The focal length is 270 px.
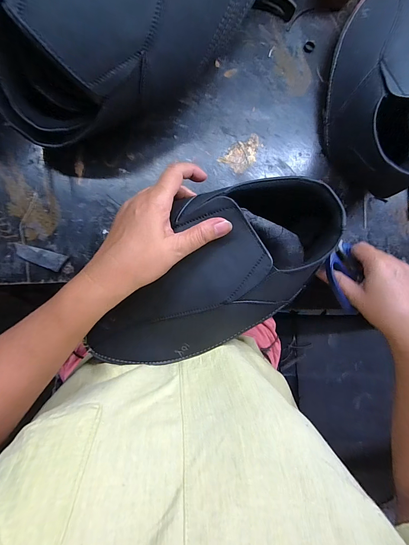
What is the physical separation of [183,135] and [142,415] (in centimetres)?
32.5

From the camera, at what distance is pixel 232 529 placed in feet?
0.54

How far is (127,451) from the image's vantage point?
19.7 cm

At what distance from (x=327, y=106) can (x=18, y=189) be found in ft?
1.35

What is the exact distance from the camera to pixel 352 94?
1.088 feet

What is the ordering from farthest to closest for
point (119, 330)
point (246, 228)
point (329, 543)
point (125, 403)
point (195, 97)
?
point (195, 97), point (119, 330), point (246, 228), point (125, 403), point (329, 543)

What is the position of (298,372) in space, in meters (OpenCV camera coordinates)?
(0.209, 0.220, 0.601)

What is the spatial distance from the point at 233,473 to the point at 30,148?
1.300 feet

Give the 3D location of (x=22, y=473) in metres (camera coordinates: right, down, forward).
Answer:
(-0.108, 0.120, 0.173)

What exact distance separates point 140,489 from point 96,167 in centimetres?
32.9

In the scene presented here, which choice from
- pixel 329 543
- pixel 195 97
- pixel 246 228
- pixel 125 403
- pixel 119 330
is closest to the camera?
pixel 329 543

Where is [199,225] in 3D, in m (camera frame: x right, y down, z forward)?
(-0.004, -0.045, 0.260)

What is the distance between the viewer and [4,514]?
15.4 cm

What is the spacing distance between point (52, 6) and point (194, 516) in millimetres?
378

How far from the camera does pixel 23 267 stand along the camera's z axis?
33.7cm

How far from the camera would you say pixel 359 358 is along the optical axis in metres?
0.60

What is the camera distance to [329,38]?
38.3 cm

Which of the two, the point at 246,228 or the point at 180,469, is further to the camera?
the point at 246,228

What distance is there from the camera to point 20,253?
0.33m

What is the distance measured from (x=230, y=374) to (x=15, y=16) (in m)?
0.36

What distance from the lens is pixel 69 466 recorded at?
179 millimetres

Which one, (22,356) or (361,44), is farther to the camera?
(361,44)

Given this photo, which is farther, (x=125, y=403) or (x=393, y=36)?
(x=393, y=36)
